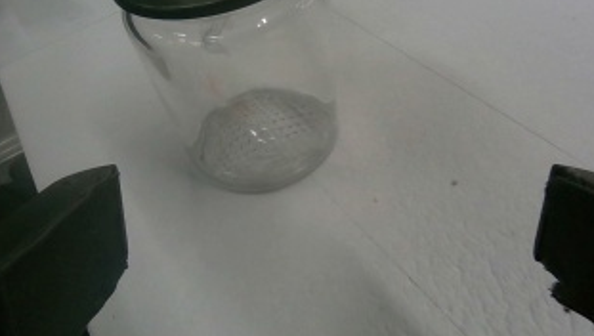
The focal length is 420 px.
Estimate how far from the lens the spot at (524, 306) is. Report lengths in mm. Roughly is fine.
148

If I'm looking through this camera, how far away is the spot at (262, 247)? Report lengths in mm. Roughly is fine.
173

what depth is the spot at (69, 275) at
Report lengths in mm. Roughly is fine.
68

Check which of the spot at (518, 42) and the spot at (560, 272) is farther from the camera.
spot at (518, 42)

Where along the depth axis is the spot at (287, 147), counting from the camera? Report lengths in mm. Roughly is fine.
184

